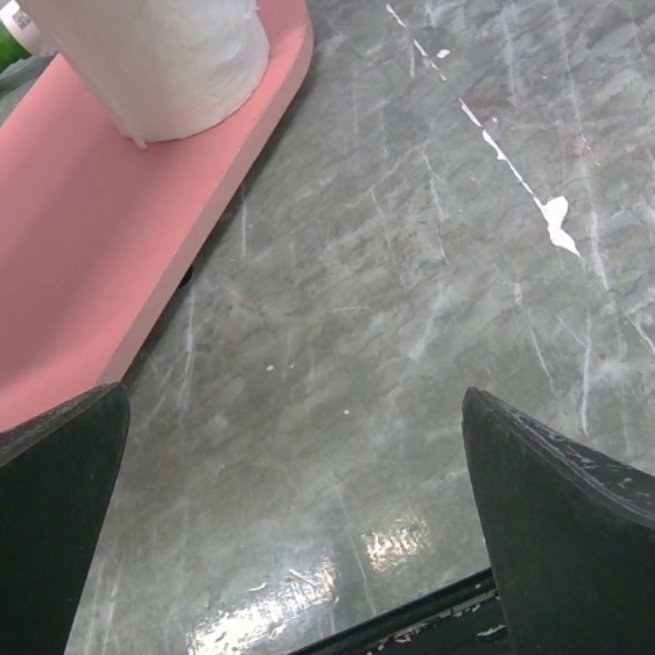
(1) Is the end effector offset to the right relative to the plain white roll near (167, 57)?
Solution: yes
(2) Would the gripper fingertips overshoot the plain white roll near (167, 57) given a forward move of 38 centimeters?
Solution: yes
